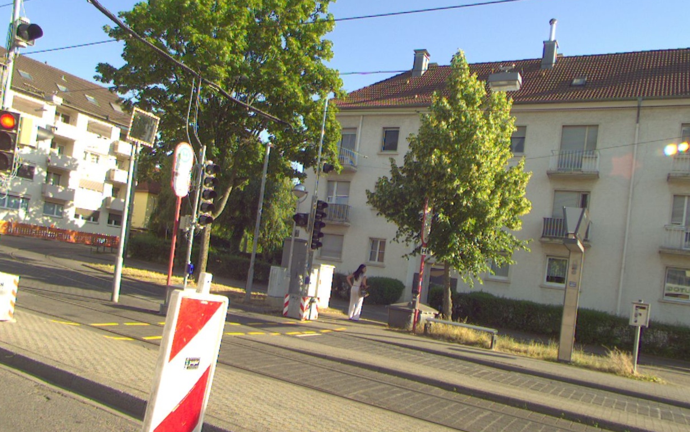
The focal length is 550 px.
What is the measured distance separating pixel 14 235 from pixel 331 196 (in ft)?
87.7

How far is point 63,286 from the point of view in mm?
14601

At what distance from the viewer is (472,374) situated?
33.5 ft

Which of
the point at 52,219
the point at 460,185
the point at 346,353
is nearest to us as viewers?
the point at 346,353

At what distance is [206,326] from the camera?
1109 centimetres

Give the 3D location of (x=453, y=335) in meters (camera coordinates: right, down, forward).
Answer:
(2.90, 3.07, 14.62)

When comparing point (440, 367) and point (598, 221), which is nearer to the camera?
point (440, 367)

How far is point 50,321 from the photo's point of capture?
336 inches

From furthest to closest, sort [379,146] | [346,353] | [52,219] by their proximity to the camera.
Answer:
[52,219] → [379,146] → [346,353]

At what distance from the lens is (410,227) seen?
15.0 metres

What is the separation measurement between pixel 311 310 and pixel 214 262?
1517cm

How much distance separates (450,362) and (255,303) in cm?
699

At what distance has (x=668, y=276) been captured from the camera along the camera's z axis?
23127mm

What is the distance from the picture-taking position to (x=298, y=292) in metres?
16.7

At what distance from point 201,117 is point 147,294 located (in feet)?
23.9

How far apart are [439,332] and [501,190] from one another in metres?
4.27

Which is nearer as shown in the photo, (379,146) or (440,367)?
(440,367)

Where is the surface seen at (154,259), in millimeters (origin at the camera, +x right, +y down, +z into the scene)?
(-11152, 2461, 31477)

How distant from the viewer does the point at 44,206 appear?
1944 inches

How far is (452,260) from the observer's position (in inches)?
614

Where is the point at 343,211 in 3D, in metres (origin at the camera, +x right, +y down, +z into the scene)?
(-0.10, -0.20, 29.61)

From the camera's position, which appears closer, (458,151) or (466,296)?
(458,151)

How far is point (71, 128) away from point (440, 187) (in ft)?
149
